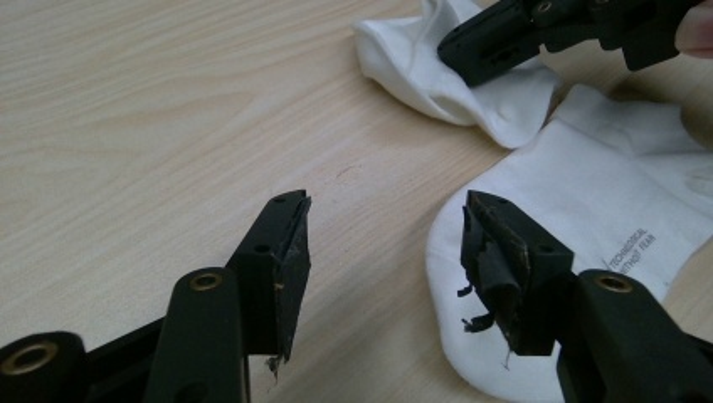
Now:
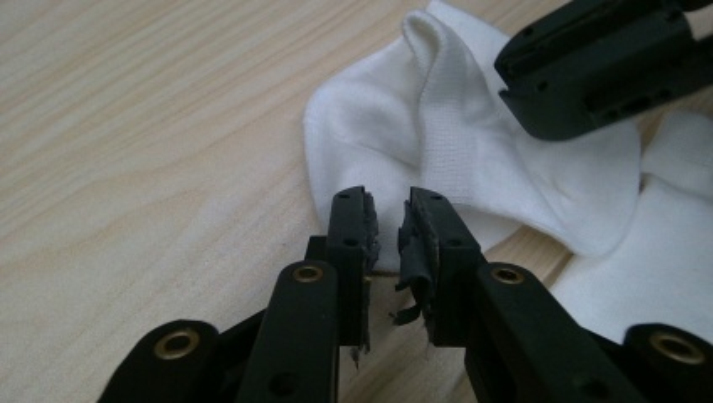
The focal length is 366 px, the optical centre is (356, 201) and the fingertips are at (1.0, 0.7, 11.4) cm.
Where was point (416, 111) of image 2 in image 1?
[414, 45]
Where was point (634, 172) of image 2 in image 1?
[544, 106]
